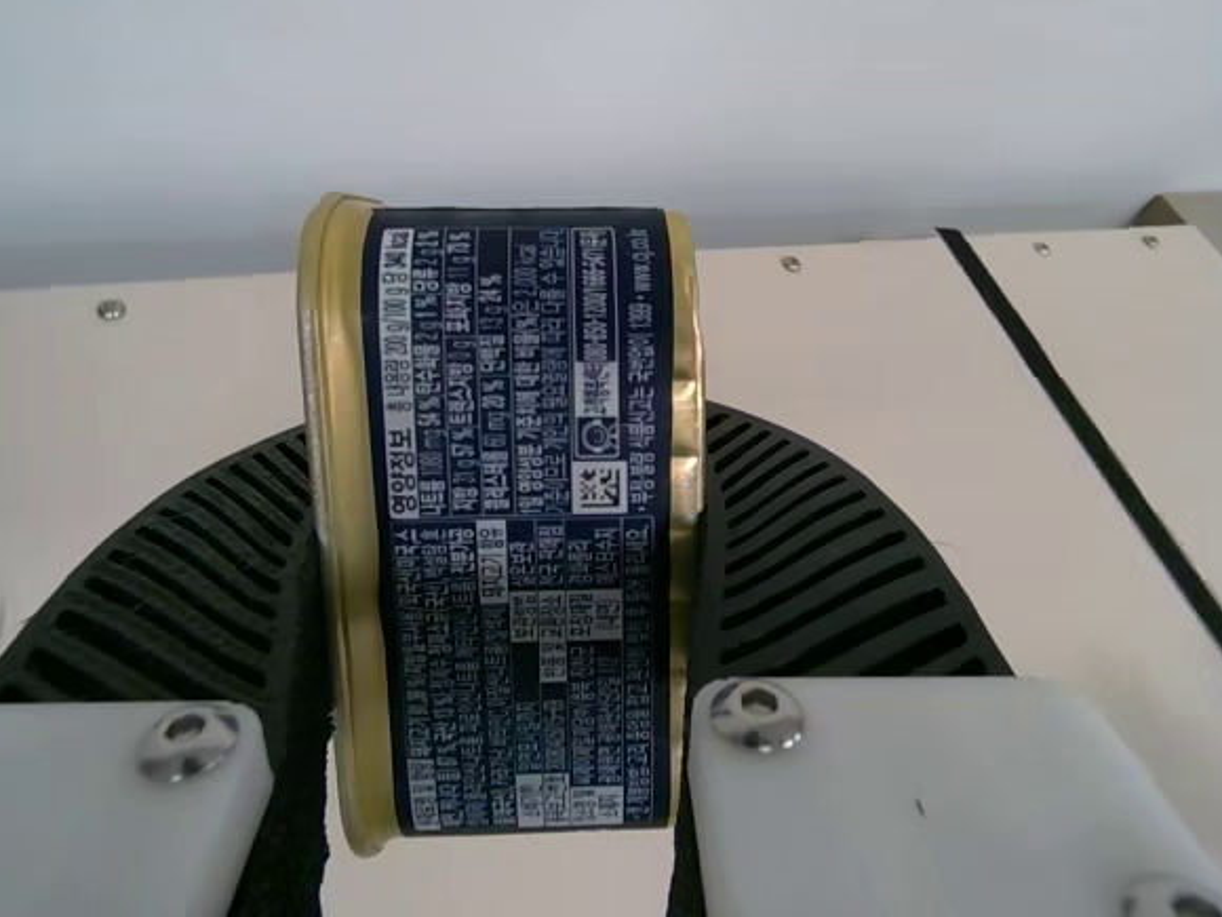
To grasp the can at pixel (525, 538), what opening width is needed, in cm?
Roughly 4.6 centimeters.
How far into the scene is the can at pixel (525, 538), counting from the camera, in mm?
Around 100 millimeters.
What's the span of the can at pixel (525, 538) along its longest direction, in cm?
Looks like 8.0 centimeters.
